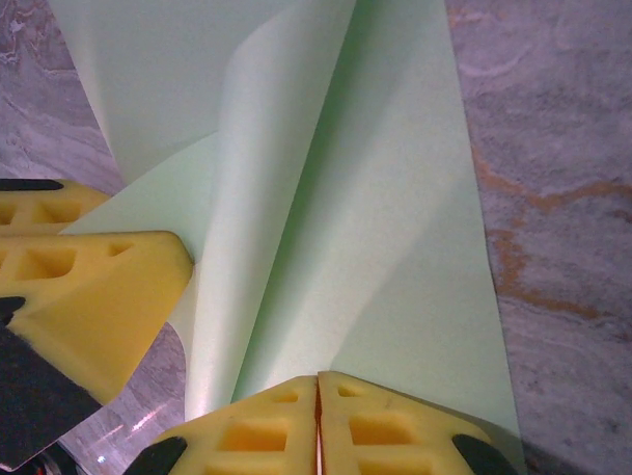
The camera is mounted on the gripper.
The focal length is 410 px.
### Is the spot at pixel [316, 335] in front of the spot at pixel [388, 165], as seen from the camera? Reply YES or NO.
NO

### Which one is deeper in the image, the spot at pixel [31, 230] or the spot at pixel [476, 132]? Use a full sentence.
When the spot at pixel [476, 132] and the spot at pixel [31, 230] are compared by camera distance, the farther is the spot at pixel [31, 230].

### What's the distance to the spot at pixel [46, 291] from the camera position? Use a full sentence.
Looking through the camera, the spot at pixel [46, 291] is about 0.079 m away.

### Looking at this photo, what's the depth of the spot at pixel [30, 346]? Use a full sentence.
In this image, the depth of the spot at pixel [30, 346] is roughly 0.078 m.

